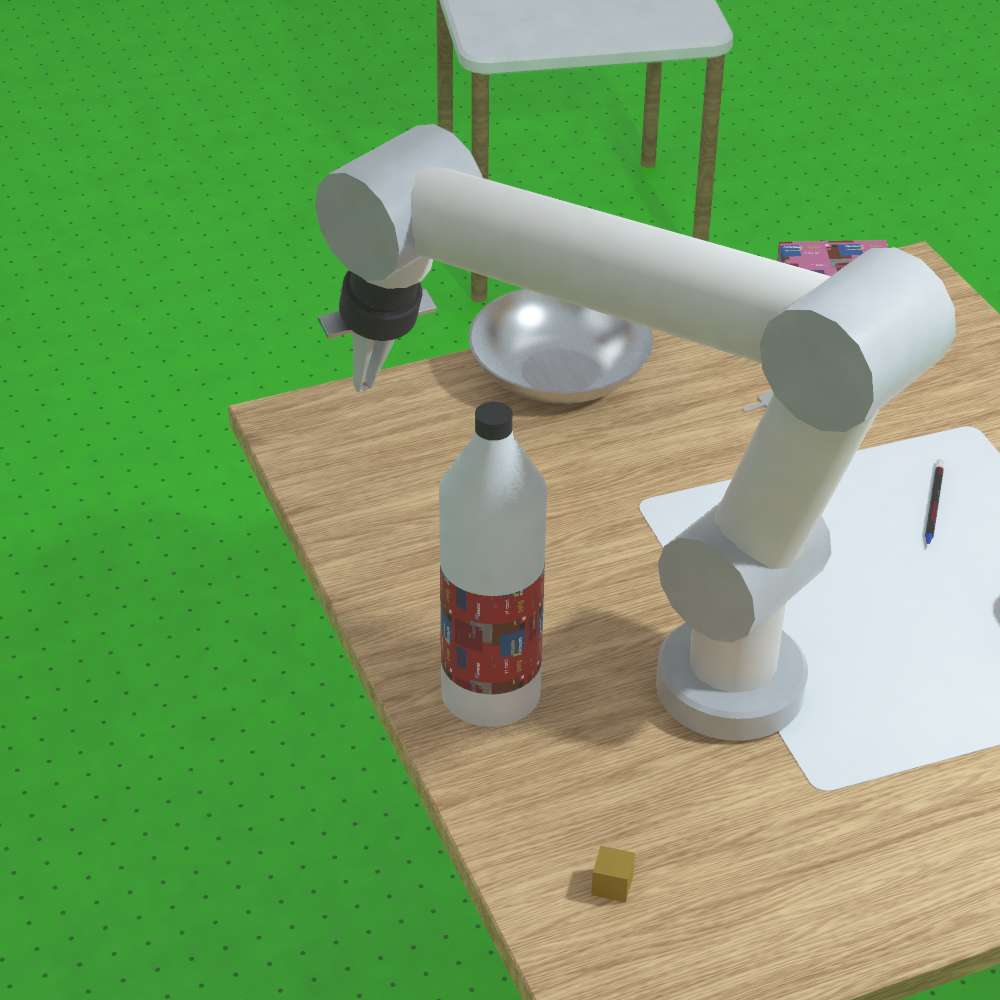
**Question:** Is the bowl at x=556, y=348 less than 14ft out from the lens?
**Answer:** Yes.

**Question:** what depth is the pen at x=934, y=501 at
(Unit: feet) Answer in a sentence.
**Answer:** The pen at x=934, y=501 has a depth from the camera of 6.7ft.

**Question:** What's the distance to the bottle at x=492, y=575 from the camera position (feet)? Answer in a sentence.
**Answer:** Along the camera's viewing axis, the bottle at x=492, y=575 is 5.6ft out.

**Question:** What's the 3D distance the pen at x=934, y=501 to the block at x=613, y=873 (feet)? Answer in a sentence.
**Answer:** The segment joining the pen at x=934, y=501 and the block at x=613, y=873 has a length of 1.9ft.

